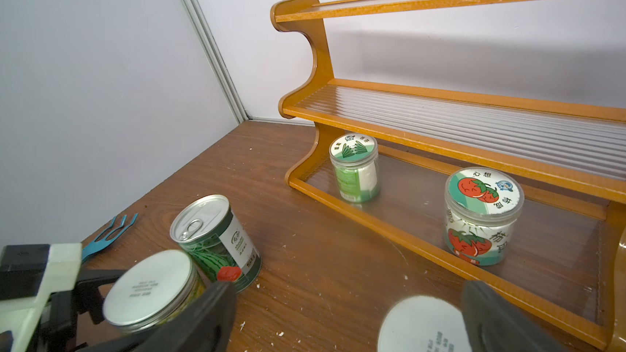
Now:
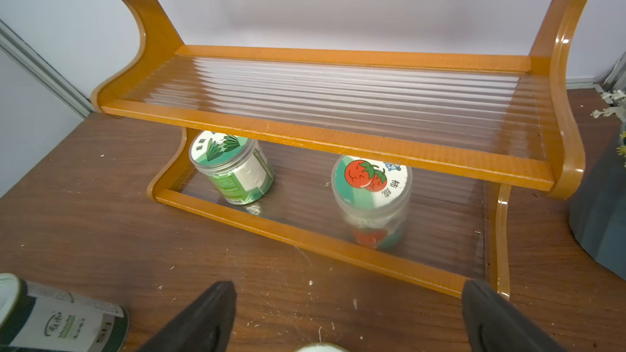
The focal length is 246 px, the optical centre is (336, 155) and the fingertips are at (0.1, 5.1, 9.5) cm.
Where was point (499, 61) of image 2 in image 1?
out of view
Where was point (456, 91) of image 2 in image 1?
[579, 132]
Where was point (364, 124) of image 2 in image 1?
[487, 144]
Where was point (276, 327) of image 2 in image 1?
[373, 302]
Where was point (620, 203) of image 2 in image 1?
out of view
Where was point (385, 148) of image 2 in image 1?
[508, 160]
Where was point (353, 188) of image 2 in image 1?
[465, 196]
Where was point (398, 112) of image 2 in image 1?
[520, 141]
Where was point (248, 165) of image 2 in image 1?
[369, 169]
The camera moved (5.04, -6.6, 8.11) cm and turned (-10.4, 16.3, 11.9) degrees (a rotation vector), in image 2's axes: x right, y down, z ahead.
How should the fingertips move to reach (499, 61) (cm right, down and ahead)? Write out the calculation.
Match in image 1: out of view, so can't triangulate
Estimated depth: about 24.5 cm
Right of the camera: about 16.2 cm
Down from the camera: about -8.7 cm
From the fingertips = (right, down, depth) - fingertips = (16.2, -8.7, 24.5) - (0.1, 5.1, 9.5) = (16.1, -13.8, 15.0) cm
Between the fingers? no
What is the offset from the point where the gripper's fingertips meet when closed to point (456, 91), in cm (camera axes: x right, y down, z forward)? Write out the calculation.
Match in image 1: (579, 132)
Lens distortion: small, but non-square pixels can throw off triangulation
Estimated depth: about 24.2 cm
Right of the camera: about 11.8 cm
Down from the camera: about -5.9 cm
From the fingertips = (right, down, depth) - fingertips = (11.8, -5.9, 24.2) - (0.1, 5.1, 9.5) = (11.7, -11.0, 14.7) cm
Between the fingers? no
